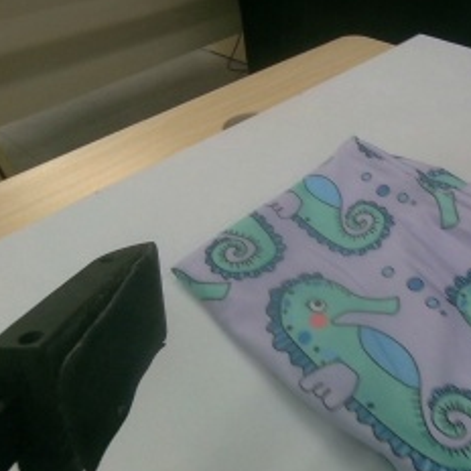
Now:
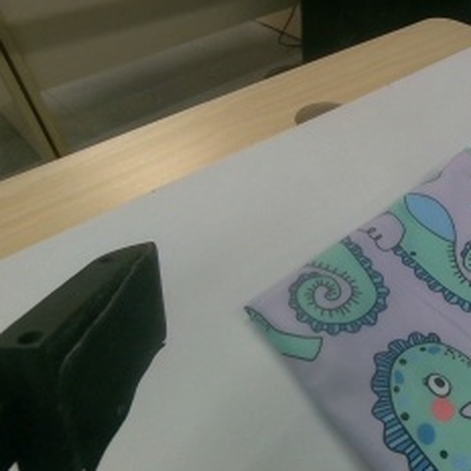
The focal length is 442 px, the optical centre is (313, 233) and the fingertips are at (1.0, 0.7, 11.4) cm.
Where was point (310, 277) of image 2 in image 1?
[222, 241]
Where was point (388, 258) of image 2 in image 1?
[287, 224]
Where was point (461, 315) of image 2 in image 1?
[340, 258]
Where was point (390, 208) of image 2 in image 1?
[292, 187]
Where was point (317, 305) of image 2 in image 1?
[227, 260]
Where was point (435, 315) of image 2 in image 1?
[320, 260]
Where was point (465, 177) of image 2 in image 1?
[350, 158]
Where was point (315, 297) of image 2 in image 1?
[226, 255]
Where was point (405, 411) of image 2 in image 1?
[290, 324]
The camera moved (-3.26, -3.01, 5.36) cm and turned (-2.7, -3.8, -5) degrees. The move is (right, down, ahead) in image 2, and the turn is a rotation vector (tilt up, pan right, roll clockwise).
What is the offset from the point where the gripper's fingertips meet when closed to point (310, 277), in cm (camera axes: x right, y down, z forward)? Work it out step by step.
In image 1: (222, 241)
Lens distortion: small
Corrected for the turn = (222, 241) rotated by (2.7, 3.8, 5) degrees = (253, 214)
Shift in y = 214 - 277 = -63 px
Pixels from centre = 214 - 233 = -19 px
Depth = (focal length * move down - pixels from centre * move ahead) / shift = (442 * (-3.01) - (-19) * 5.36) / (-63) = (-1330.42 - (-101.84)) / (-63) = -1228.58 / (-63) = 19.5 cm
Right of the camera = (x - centre x) * depth / focal length = (310 - 313) * 19.5 / 442 = -0.1 cm
Down from the camera = (y - centre y) * depth / focal length = (277 - 233) * 19.5 / 442 = 1.9 cm
Offset = (right, down, depth) - fingertips = (-0.1, 1.9, 19.5) - (1.0, 0.7, 11.4) = (-1.1, 1.2, 8.1) cm
Would the fingertips close on that exact spot? no
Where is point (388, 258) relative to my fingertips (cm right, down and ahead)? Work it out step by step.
In image 1: (287, 224)
Lens distortion: small
Corrected for the turn = (287, 224) rotated by (2.7, 3.8, 5) degrees = (318, 202)
Shift in x = 318 - 388 = -70 px
Pixels from centre = 318 - 313 = 5 px
Depth = (focal length * move right - pixels from centre * move ahead) / shift = (442 * (-3.26) - 5 * 5.36) / (-70) = (-1440.92 - 26.8) / (-70) = -1467.72 / (-70) = 21.0 cm
Right of the camera = (x - centre x) * depth / focal length = (388 - 313) * 21.0 / 442 = 3.6 cm
Down from the camera = (y - centre y) * depth / focal length = (258 - 233) * 21.0 / 442 = 1.2 cm
Offset = (right, down, depth) - fingertips = (3.6, 1.2, 21.0) - (1.0, 0.7, 11.4) = (2.6, 0.5, 9.6) cm
Would the fingertips close on that exact spot? no
